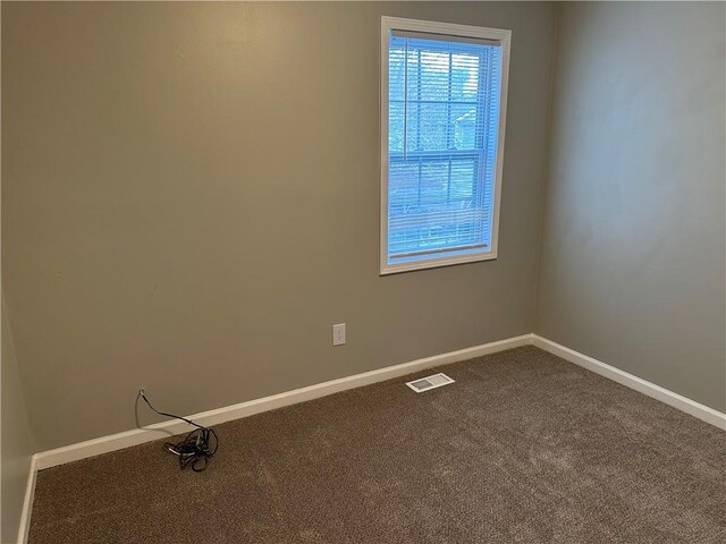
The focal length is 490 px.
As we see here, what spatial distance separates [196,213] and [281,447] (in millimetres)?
1115

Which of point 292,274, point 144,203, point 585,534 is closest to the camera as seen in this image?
point 585,534

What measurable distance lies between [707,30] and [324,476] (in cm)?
254

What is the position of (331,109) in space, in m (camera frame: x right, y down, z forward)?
(-0.15, -0.78, 2.32)

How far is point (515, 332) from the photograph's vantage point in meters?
3.26

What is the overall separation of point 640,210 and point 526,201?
0.67 metres

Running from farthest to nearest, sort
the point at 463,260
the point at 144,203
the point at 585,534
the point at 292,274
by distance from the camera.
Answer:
the point at 463,260 > the point at 292,274 > the point at 144,203 > the point at 585,534

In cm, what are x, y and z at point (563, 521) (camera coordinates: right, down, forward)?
(72, 89, 173)

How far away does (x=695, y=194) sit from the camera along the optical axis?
228 cm

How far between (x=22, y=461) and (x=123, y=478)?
1.21 feet

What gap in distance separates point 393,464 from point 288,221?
3.95 feet

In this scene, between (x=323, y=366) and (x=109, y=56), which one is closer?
(x=109, y=56)

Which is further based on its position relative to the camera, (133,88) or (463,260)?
(463,260)

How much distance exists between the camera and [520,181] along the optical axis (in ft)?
9.73

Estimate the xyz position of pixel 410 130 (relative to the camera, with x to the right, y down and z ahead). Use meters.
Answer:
(0.25, -0.75, 2.57)

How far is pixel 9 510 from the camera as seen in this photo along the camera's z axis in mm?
1541

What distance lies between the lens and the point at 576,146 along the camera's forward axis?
283cm

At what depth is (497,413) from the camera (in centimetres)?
246

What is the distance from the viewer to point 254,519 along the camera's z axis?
1.77 metres

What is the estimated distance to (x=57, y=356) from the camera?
2.03m

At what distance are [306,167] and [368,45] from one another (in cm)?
65

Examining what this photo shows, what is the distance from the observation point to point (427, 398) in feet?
8.58

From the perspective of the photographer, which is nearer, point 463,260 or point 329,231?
point 329,231
